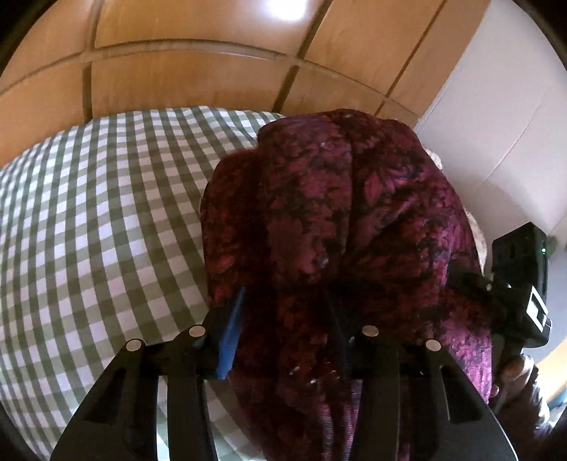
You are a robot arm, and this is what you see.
Q1. Say the depth of the red flowery cloth at pixel x=337, y=220. Answer in centimeters.
A1. 10.9

Q2. depth from camera for the checked sheet at pixel x=99, y=220
Answer in centimeters.
A2. 14.9

Q3. Which has more distance from the camera: the spot at x=189, y=232 or the spot at x=305, y=82?
A3. spot at x=305, y=82

